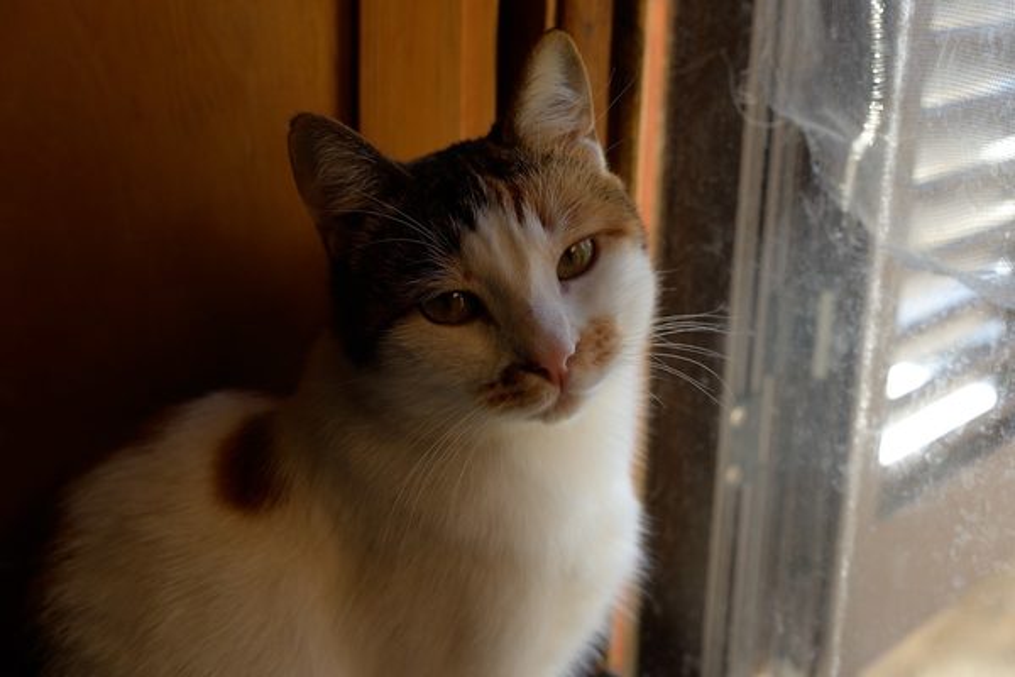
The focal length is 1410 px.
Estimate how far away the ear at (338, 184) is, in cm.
49.8
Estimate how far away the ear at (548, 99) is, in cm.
50.5
